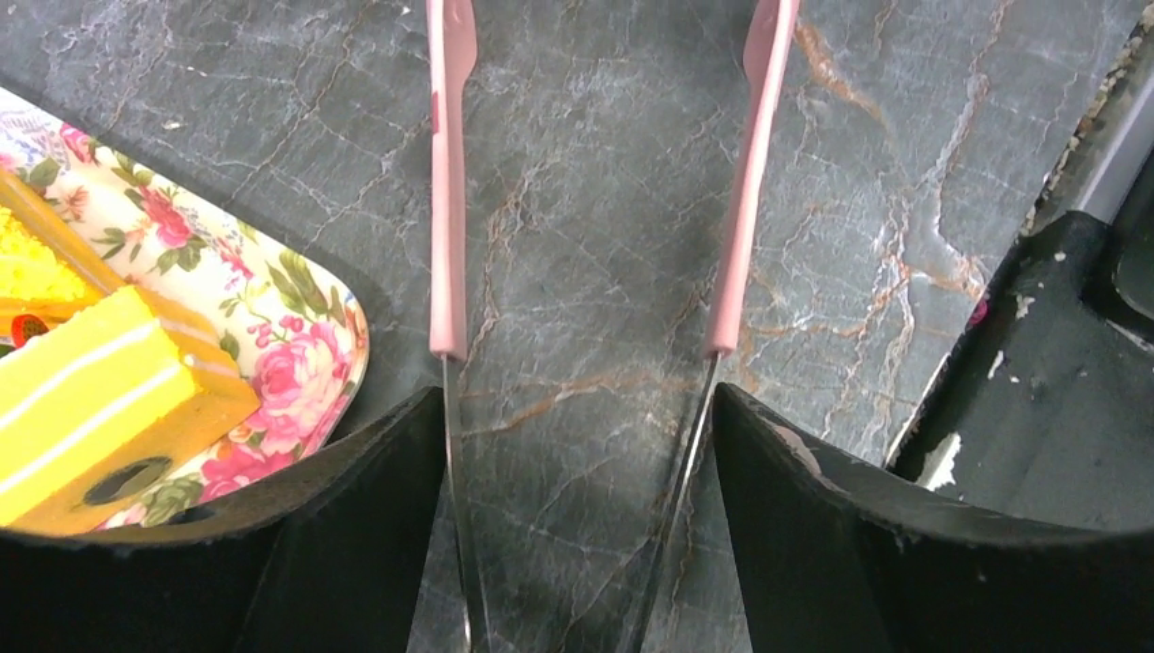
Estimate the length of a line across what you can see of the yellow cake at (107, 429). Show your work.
Real span ≈ 4.0 cm
Edges: (47, 334), (144, 486)
Span in the image = √((144 - 47)² + (486 - 334)²) = 180 px
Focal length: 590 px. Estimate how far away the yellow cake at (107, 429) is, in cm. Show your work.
Distance = focal length × real span / span in the image = 590 × 4.0 / 180 = 13.1 cm
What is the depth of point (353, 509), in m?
0.089
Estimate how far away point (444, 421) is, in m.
0.146
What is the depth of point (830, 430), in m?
0.151
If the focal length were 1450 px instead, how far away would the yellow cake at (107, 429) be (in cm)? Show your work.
Distance = focal length × real span / span in the image = 1450 × 4.0 / 180 = 32.2 cm
